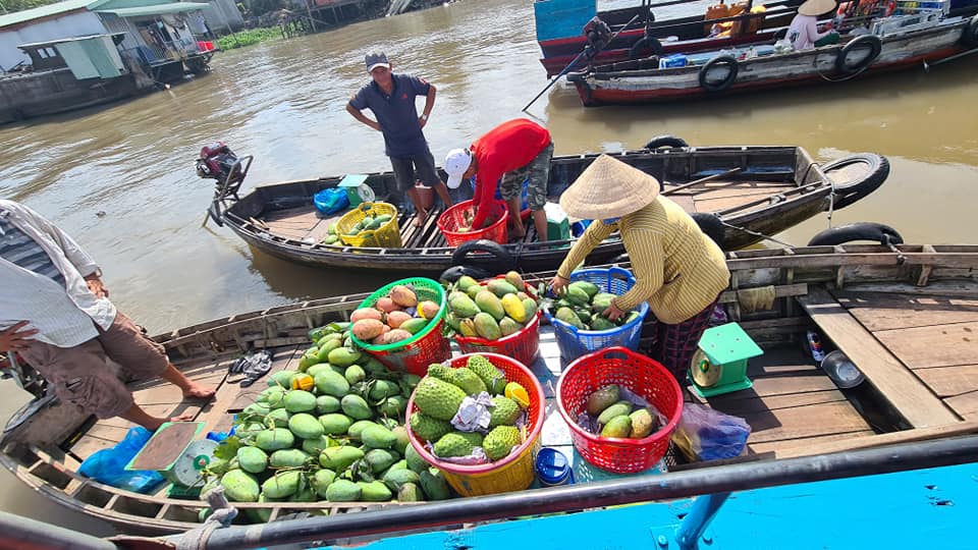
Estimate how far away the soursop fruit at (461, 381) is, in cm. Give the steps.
Endpoints: (432, 364), (487, 390)
Actual size ≈ 36.2 cm
Apparent size = √((487 − 432)² + (390 − 364)²) = 61 px
Focal length ≈ 460 px
Depth = focal length × actual size ÷ apparent size = 460 × 36.2 ÷ 61 = 273.0 cm
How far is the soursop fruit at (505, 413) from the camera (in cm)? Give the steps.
Endpoints: (502, 396), (502, 425)
Actual size ≈ 17.3 cm
Apparent size = 425 − 396 = 29 px
Depth = focal length × actual size ÷ apparent size = 460 × 17.3 ÷ 29 = 274.4 cm
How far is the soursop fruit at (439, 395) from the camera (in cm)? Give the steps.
Endpoints: (415, 388), (458, 408)
Actual size ≈ 27.1 cm
Apparent size = √((458 − 415)² + (408 − 388)²) = 47 px
Depth = focal length × actual size ÷ apparent size = 460 × 27.1 ÷ 47 = 265.2 cm
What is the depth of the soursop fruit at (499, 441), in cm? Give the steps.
Endpoints: (482, 443), (520, 443)
Actual size ≈ 20.5 cm
Apparent size = 520 − 482 = 38 px
Depth = focal length × actual size ÷ apparent size = 460 × 20.5 ÷ 38 = 248.2 cm
